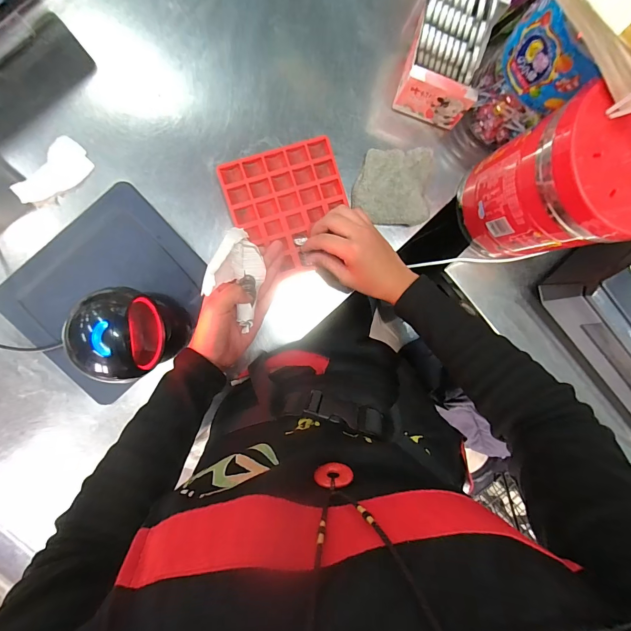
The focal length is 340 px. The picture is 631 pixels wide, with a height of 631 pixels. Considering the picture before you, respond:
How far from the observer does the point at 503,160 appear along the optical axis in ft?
1.30

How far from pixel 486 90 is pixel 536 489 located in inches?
19.57

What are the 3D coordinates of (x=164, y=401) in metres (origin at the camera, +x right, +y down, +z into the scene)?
(-0.160, 0.091, 0.359)

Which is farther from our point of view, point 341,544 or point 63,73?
point 63,73

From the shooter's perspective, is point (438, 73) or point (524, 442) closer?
point (524, 442)

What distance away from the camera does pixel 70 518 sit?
0.31m

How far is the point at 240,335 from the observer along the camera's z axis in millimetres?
404

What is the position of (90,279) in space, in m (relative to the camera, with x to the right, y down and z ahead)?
(-0.295, -0.047, 0.449)

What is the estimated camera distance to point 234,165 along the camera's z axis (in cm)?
43.4

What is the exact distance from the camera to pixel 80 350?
1.058 feet

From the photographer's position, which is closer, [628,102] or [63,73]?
[628,102]

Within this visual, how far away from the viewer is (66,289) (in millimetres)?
444

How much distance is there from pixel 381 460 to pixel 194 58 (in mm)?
529

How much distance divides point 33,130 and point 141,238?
6.87 inches

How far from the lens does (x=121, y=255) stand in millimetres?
449

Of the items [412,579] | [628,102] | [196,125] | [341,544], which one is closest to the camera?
[412,579]

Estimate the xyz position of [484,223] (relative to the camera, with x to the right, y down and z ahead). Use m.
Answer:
(0.218, -0.118, 0.446)

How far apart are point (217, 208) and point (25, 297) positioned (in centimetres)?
27.1

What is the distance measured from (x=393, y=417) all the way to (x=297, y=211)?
277mm

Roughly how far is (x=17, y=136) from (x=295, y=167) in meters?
0.34

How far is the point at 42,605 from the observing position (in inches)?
8.50

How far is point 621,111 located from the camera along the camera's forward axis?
0.30m

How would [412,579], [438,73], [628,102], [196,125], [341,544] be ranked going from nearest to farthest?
[412,579]
[341,544]
[628,102]
[438,73]
[196,125]
